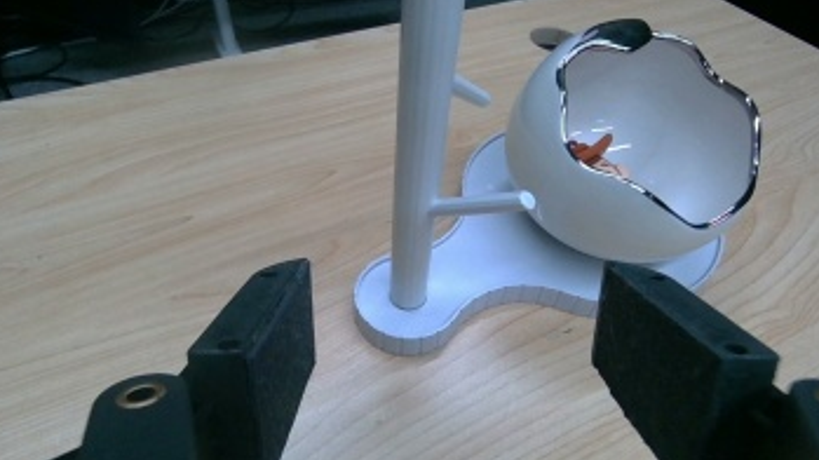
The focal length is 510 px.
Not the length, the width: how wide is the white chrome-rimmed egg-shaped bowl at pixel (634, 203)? 0.122 m
